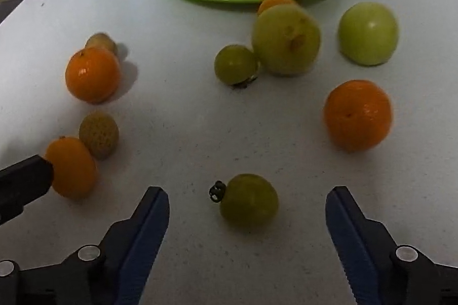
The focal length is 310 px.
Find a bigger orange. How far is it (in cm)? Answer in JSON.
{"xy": [358, 115], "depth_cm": 16.1}
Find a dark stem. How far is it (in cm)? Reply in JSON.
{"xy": [218, 192], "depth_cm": 14.8}
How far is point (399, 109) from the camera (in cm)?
20.6
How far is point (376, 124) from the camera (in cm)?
16.0
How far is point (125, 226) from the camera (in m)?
0.086
